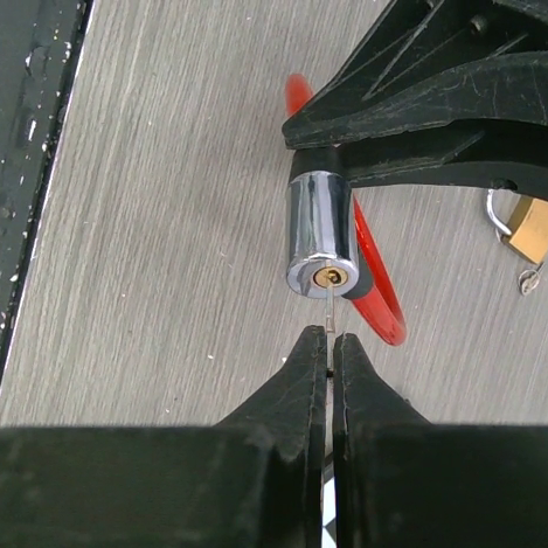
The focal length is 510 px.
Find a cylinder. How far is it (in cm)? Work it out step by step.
Pixel: (323, 256)
Edges: (288, 234), (354, 234)
Apparent size = 354 - 288 = 66 px
True size ≈ 2.2 cm
Distance from the camera = focal length * true size / apparent size = 510 * 2.2 / 66 = 17.0 cm
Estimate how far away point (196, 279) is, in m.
0.362
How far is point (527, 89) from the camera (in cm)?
13.6
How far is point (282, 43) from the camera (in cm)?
35.7
